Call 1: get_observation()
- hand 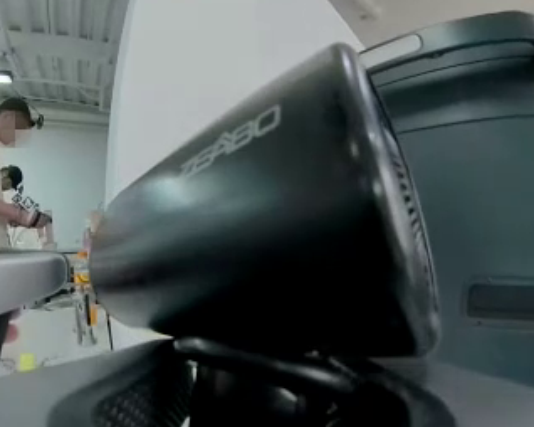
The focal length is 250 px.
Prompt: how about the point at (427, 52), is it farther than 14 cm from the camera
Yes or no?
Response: yes

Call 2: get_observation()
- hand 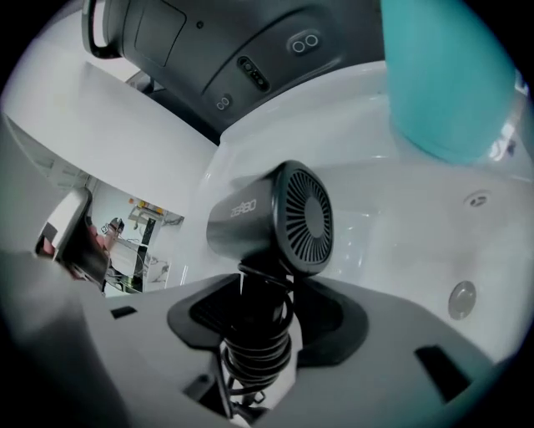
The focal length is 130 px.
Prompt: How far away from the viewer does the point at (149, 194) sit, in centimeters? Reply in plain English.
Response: 24 cm from the camera.

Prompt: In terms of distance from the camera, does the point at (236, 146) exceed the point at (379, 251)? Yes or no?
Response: yes

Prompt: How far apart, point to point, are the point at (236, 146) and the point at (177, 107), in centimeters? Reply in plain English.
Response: Looks like 32 cm.

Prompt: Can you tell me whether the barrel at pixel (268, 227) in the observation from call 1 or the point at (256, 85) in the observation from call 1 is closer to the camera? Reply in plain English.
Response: Closer: the barrel at pixel (268, 227) in the observation from call 1

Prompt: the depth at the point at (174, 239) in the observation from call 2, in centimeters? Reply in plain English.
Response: Maybe 42 cm.

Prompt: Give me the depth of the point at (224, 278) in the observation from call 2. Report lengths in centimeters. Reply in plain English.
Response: 9 cm from the camera.

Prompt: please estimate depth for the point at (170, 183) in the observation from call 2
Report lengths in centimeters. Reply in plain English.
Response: Estimated at 28 cm.

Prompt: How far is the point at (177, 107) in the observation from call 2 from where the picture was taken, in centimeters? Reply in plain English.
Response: It's 28 cm away.

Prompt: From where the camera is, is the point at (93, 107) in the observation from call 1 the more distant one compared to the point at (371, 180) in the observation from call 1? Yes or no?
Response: yes

